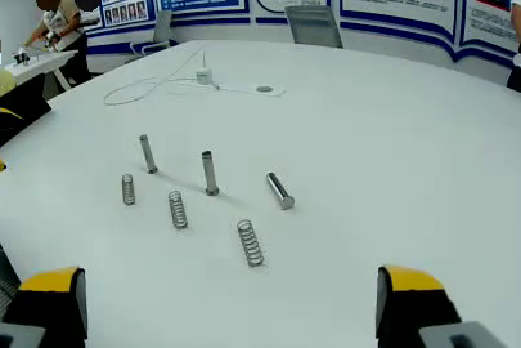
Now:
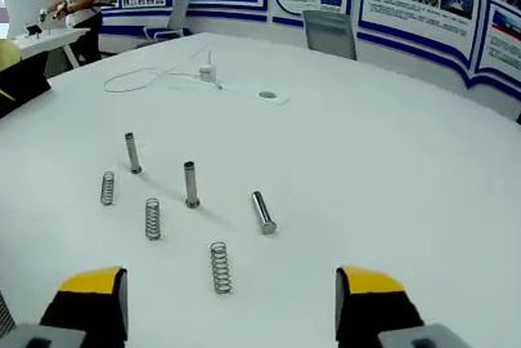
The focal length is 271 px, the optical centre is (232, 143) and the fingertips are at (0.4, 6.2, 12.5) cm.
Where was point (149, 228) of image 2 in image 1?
[176, 219]
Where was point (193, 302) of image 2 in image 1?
[224, 280]
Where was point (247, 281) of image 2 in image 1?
[274, 255]
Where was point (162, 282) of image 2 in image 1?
[195, 265]
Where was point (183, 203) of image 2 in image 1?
[203, 192]
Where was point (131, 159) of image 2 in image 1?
[147, 160]
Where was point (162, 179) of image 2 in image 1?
[178, 175]
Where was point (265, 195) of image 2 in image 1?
[279, 175]
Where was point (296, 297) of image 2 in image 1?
[323, 261]
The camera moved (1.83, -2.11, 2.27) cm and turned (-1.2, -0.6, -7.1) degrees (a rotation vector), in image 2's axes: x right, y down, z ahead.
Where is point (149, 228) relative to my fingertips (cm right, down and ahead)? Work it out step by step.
In image 1: (176, 219)
Lens distortion: too large to triangulate
Depth by eye ≈ 27.4 cm
Right of the camera ≈ -8.9 cm
Down from the camera ≈ 9.2 cm
Offset = (right, down, depth) - fingertips = (-8.9, 9.2, 27.4) - (0.4, 6.2, 12.5) = (-9.3, 3.0, 14.9) cm
Between the fingers? no
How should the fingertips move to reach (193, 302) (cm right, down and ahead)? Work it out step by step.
In image 1: (224, 280)
Lens distortion: too large to triangulate
Depth by eye ≈ 20.7 cm
Right of the camera ≈ -3.4 cm
Down from the camera ≈ 13.9 cm
Offset = (right, down, depth) - fingertips = (-3.4, 13.9, 20.7) - (0.4, 6.2, 12.5) = (-3.8, 7.7, 8.2) cm
Between the fingers? no
